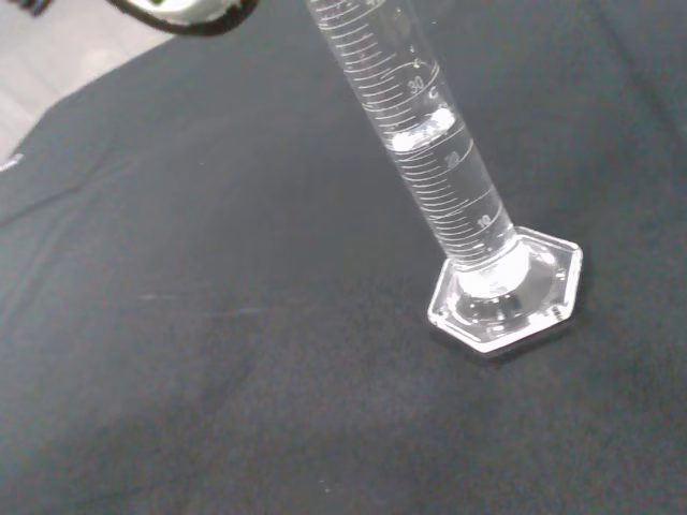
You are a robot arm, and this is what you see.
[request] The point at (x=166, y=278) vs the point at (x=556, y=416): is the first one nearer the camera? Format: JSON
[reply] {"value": false}
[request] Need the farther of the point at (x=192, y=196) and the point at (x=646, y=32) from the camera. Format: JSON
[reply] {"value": "point at (x=192, y=196)"}
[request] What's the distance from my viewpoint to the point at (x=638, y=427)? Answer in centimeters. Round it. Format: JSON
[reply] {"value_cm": 19}
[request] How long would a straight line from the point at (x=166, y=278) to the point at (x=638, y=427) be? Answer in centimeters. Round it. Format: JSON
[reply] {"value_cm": 29}
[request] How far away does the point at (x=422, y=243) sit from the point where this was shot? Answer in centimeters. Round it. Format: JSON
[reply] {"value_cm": 31}
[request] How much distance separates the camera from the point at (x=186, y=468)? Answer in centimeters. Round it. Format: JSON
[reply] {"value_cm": 28}
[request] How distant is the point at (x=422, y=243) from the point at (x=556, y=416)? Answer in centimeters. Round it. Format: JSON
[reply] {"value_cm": 12}
